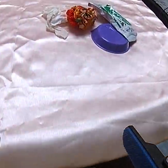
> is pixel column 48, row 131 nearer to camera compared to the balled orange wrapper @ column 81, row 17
yep
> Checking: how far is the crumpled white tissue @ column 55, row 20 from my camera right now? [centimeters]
The range from the camera to the crumpled white tissue @ column 55, row 20 is 27 centimeters.
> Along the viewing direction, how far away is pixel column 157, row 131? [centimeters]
From where the picture was taken, pixel column 157, row 131 is about 20 centimeters away.
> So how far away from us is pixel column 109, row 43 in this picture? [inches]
From the viewpoint of this photo, pixel column 109, row 43 is 10 inches away.
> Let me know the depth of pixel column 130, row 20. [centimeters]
Looking through the camera, pixel column 130, row 20 is about 35 centimeters away.
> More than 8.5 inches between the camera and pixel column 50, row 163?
nope
